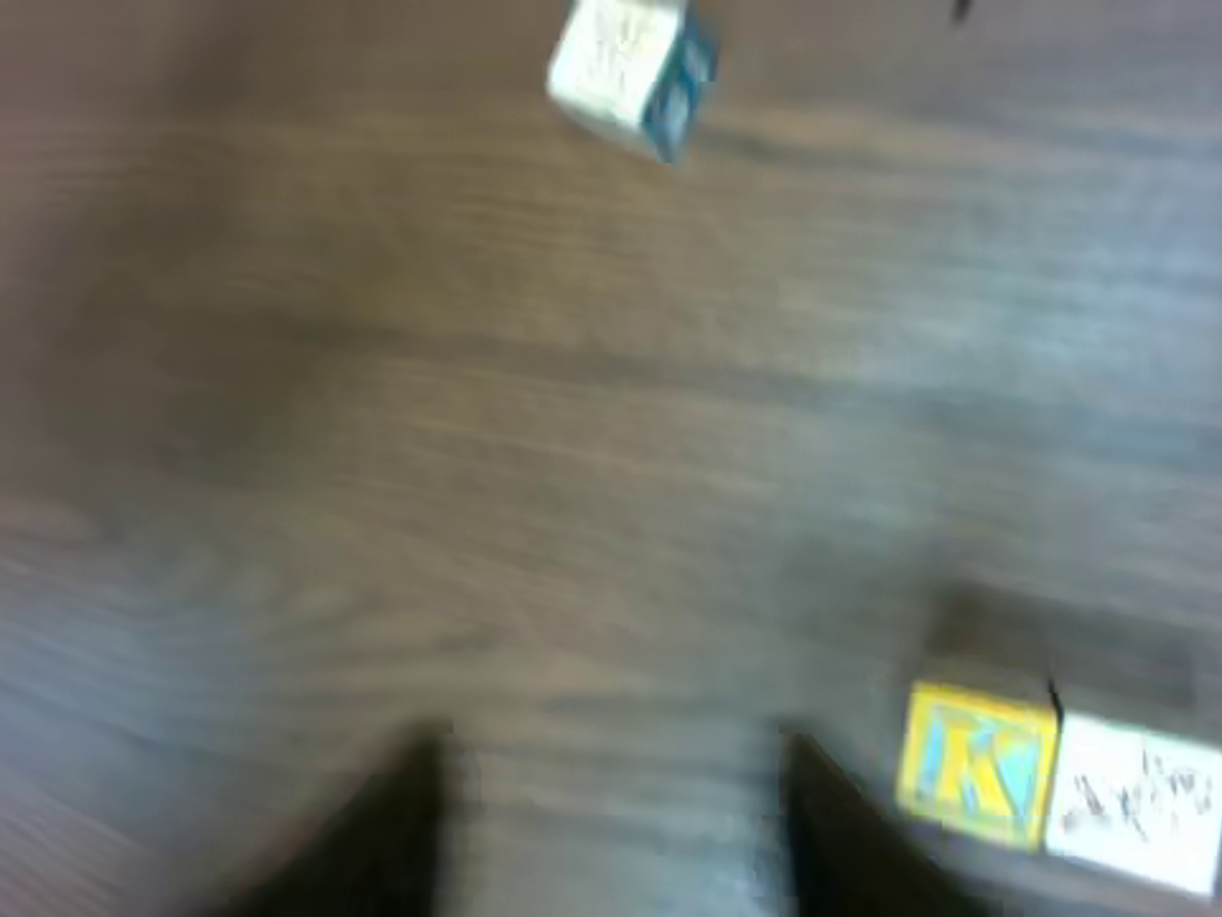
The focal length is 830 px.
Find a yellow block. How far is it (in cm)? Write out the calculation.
Pixel: (981, 739)
Edges: (963, 831), (990, 696)
Span in the image = sqrt((990 - 963)^2 + (831 - 696)^2) = 138 px
Real span ≈ 3.1 cm
Depth = focal length * real span / span in the image = 830 * 3.1 / 138 = 18.6 cm
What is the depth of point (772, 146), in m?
0.23
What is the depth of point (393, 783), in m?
0.07
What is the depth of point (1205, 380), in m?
0.19
